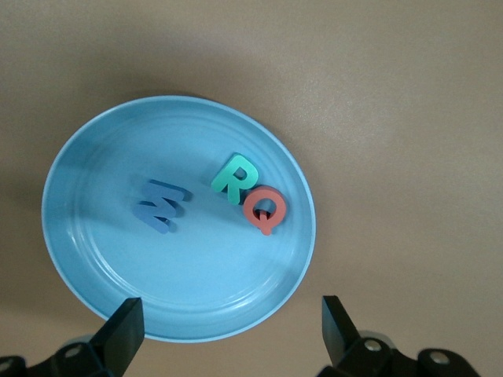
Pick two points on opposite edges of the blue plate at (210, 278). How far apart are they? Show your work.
Physical size ≈ 19.3 cm
Edges: (53, 163), (304, 272)
Size in the image = √((304 - 53)² + (272 - 163)²) = 274 px
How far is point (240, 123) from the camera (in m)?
0.21
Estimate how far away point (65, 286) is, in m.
0.26
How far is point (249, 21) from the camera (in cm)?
20.3
